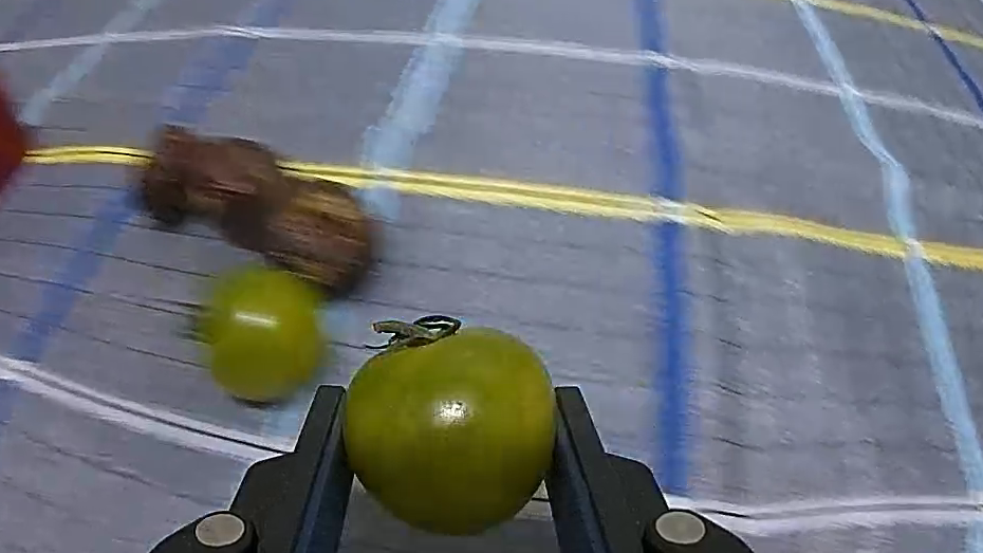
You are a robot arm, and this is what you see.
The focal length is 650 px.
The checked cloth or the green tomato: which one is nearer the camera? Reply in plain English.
That's the green tomato.
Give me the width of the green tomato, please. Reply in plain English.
Best guess: 35 mm.
